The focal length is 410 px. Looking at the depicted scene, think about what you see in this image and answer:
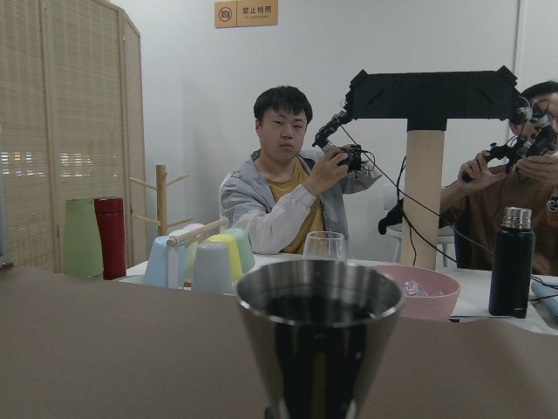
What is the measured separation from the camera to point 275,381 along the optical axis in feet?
0.418

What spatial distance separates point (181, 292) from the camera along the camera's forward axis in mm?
645

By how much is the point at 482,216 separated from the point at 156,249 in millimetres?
1170

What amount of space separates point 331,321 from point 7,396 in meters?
0.365

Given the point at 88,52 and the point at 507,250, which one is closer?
the point at 507,250

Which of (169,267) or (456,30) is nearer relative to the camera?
(169,267)

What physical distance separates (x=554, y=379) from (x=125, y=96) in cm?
186.3

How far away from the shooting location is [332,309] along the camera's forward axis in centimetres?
15.2

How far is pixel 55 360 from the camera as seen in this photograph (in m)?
0.430

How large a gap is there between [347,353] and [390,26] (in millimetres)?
2513

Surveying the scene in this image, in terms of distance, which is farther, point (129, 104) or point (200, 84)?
point (200, 84)

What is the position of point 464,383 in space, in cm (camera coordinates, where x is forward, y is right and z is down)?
(40.5, 18.5, 17.2)

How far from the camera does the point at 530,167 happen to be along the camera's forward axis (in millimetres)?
1089

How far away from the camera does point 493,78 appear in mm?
1023

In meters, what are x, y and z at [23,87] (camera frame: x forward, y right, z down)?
(1.332, -0.846, -0.409)

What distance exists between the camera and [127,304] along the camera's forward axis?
59.1cm

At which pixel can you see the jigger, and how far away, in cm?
(319, 349), 11.9 cm

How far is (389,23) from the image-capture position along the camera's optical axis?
7.541ft
